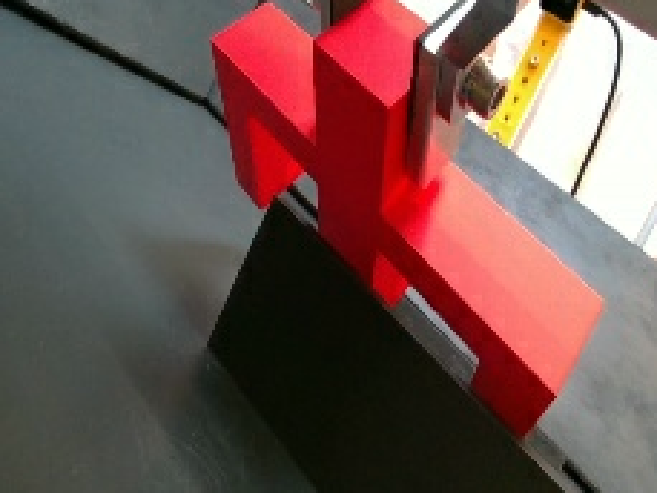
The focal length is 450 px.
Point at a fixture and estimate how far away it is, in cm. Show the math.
Pixel: (360, 425)
Edge pixels: (319, 488), (441, 371)
Apparent span = sqrt((441 - 319)^2 + (488 - 371)^2) = 169 px
Actual span ≈ 4.8 cm
Distance = focal length * actual span / apparent span = 450 * 4.8 / 169 = 12.8 cm
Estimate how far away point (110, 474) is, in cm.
10.0
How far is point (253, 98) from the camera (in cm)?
17.4
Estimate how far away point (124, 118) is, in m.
0.292
